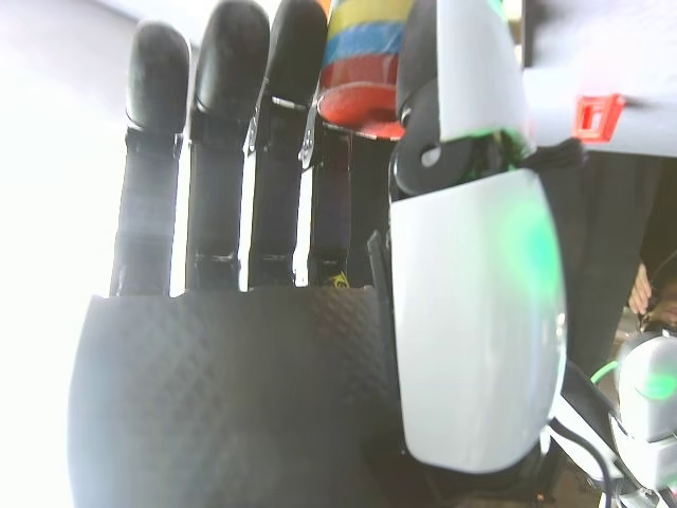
further back: point 606,223 or point 658,72 ... point 606,223
3D distance between point 580,82 and point 658,72 ... 2.3 inches
point 621,268 distance from viewpoint ... 29.4 inches
point 580,82 camera depth ... 11.6 inches
